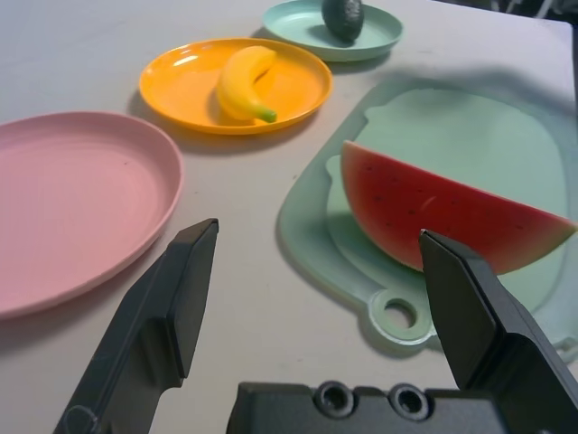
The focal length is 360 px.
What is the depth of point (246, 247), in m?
0.248
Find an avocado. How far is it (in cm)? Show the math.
Position in the image: (343, 17)
Edges: (324, 22), (363, 22)
Span in pixels = 363 - 324 = 39 px
True span ≈ 5.5 cm
Distance from the camera = focal length · true span / span in pixels = 360 · 5.5 / 39 = 50.8 cm
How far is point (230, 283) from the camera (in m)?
0.229
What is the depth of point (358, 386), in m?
0.186
